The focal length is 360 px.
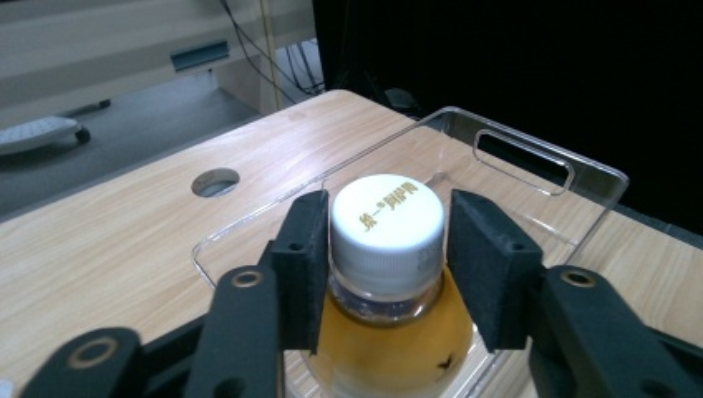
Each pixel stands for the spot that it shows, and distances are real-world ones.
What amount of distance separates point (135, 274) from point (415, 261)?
0.941 ft

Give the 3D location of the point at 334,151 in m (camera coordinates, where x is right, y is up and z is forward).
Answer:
(-0.021, 0.055, 0.418)

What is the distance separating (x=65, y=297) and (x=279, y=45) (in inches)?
55.67

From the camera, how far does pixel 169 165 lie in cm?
40.6

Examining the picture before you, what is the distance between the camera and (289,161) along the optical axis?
404 mm

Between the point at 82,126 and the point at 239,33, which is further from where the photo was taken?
the point at 82,126

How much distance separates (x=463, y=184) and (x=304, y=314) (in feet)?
1.032

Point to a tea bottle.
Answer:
(385, 223)

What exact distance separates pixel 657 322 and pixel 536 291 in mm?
259

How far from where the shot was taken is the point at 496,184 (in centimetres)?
35.4

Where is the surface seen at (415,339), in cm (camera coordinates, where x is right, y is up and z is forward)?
(1.5, -3.3, 8.5)

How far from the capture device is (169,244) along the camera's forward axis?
31.3 cm

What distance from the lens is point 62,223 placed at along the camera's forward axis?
0.336m

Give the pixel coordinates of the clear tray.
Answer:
(531, 166)

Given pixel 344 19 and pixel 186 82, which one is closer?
pixel 344 19

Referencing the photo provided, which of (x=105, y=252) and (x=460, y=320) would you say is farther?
(x=105, y=252)

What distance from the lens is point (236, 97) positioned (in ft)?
6.104

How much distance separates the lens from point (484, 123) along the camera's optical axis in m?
0.312

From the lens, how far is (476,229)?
8.3 cm
